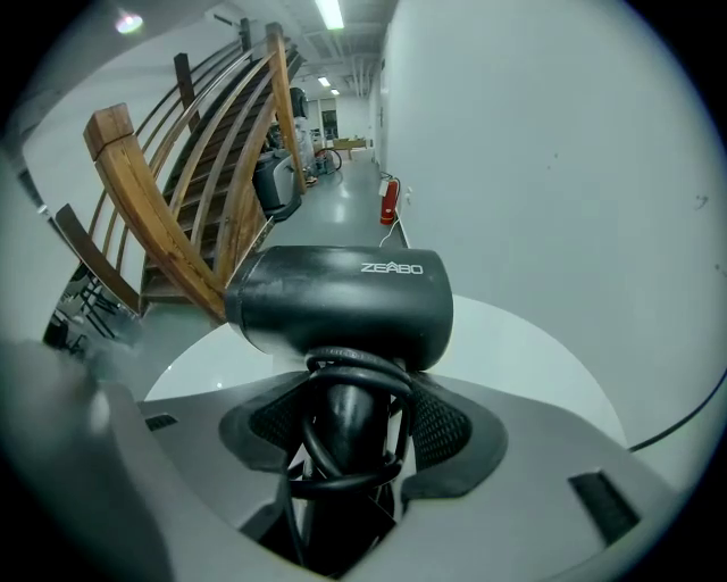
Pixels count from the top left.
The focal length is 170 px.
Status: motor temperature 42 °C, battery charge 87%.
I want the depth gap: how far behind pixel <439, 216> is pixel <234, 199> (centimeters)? 39.6
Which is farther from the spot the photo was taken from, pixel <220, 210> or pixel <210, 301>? pixel <220, 210>
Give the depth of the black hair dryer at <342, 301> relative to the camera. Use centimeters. 9.1
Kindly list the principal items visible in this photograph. Hair dryer, gripper, white surface, wooden staircase, fire extinguisher, ceiling lights
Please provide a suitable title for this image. Hair dryer before a gripper indoors
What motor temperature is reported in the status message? 42 °C
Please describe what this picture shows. A fisheye view shows a black hair dryer with its cord wrapped around the handle, on a white surface in front of a gripper, with a wooden staircase and a corridor behind it.
